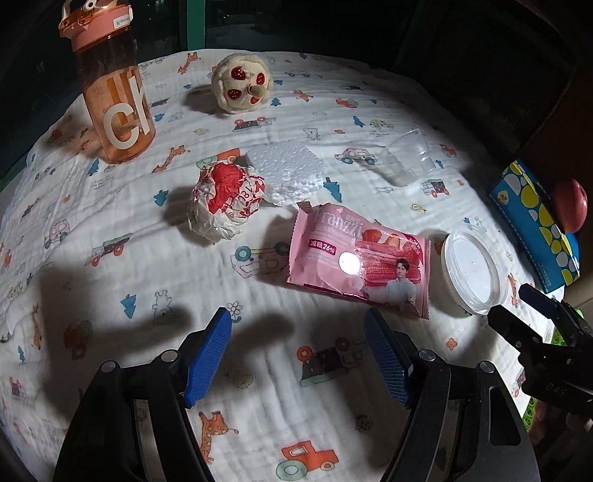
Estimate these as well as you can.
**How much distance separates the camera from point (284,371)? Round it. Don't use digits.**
Fourteen centimetres

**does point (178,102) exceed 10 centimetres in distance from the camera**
Yes

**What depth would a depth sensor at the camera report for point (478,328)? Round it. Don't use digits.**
Seventeen centimetres

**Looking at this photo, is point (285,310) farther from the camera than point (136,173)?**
No

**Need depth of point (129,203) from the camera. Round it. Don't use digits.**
Eighteen centimetres

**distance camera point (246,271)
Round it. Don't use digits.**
Seventeen centimetres

